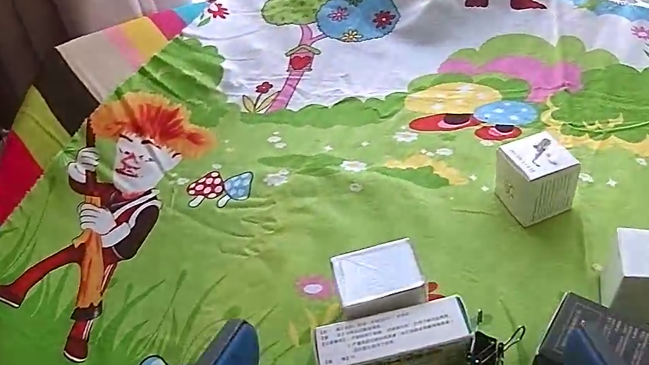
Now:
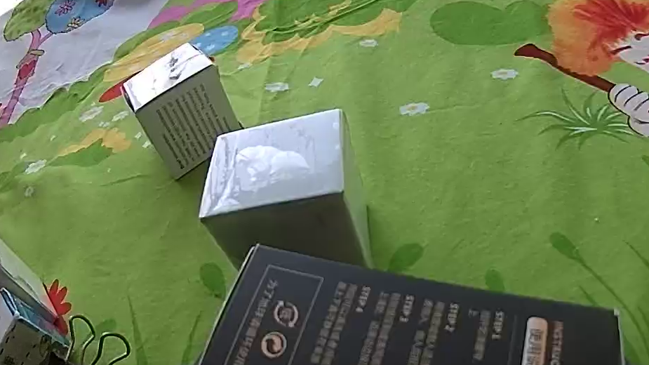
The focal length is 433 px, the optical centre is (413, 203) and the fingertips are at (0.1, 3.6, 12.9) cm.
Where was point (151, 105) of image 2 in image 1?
[541, 179]
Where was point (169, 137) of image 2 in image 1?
[538, 201]
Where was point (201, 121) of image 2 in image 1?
[557, 196]
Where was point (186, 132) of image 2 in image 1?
[547, 200]
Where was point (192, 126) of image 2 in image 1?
[552, 197]
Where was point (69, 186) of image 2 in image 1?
[412, 199]
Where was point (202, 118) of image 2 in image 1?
[559, 194]
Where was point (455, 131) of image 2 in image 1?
out of view
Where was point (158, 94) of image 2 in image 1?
[547, 173]
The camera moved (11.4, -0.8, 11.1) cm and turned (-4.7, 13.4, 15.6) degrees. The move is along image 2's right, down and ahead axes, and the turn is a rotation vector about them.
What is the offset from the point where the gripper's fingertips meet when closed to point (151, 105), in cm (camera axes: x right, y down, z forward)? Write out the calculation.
Match in image 1: (541, 179)
Lens distortion: too large to triangulate
Depth: about 15.0 cm
Right of the camera: about -10.7 cm
Down from the camera: about -4.0 cm
Offset = (right, down, depth) - fingertips = (-10.7, -4.0, 15.0) - (0.1, 3.6, 12.9) = (-10.8, -7.6, 2.1) cm
Between the fingers? no
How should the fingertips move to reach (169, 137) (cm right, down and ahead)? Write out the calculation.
Match in image 1: (538, 201)
Lens distortion: too large to triangulate
Depth: about 16.3 cm
Right of the camera: about -10.5 cm
Down from the camera: about -2.8 cm
Offset = (right, down, depth) - fingertips = (-10.5, -2.8, 16.3) - (0.1, 3.6, 12.9) = (-10.6, -6.4, 3.4) cm
Between the fingers? no
